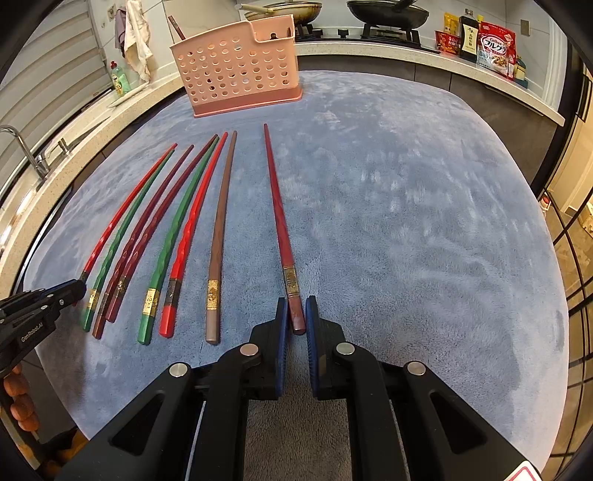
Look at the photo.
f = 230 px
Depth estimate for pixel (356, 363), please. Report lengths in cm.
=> 6.7 centimeters
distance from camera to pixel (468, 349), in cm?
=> 9.6 centimeters
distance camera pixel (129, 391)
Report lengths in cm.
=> 9.9 centimeters
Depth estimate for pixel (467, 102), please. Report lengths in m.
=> 0.466 meters
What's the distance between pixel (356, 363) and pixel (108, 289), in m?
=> 0.191 meters
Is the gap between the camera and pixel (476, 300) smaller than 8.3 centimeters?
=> No
